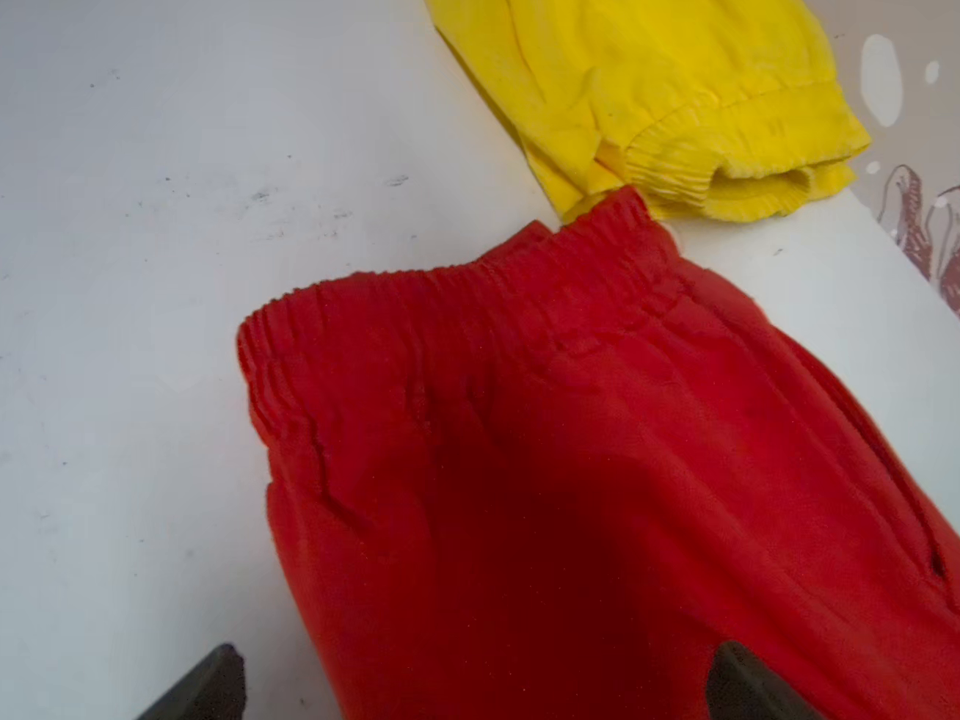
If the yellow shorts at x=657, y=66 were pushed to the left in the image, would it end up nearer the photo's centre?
Yes.
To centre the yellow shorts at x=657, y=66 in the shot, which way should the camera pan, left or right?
Right.
